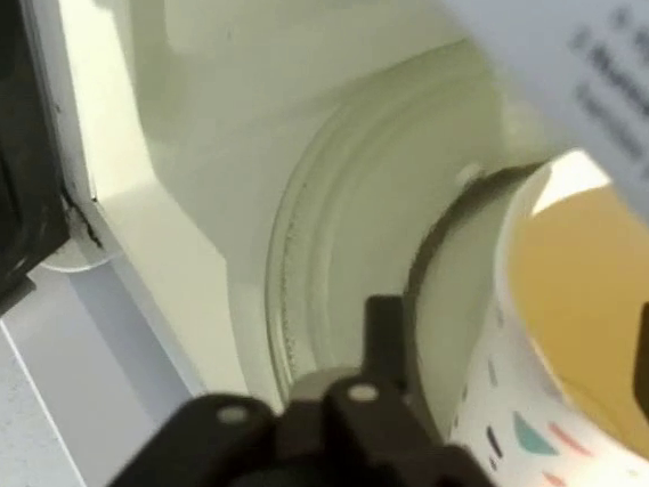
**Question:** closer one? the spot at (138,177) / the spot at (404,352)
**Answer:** the spot at (404,352)

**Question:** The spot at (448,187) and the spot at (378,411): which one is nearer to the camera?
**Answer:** the spot at (378,411)

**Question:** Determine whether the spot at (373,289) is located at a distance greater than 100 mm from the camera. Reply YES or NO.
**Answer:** YES

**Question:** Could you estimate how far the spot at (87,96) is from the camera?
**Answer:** 262 mm

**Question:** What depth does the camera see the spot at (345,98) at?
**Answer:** 335 mm

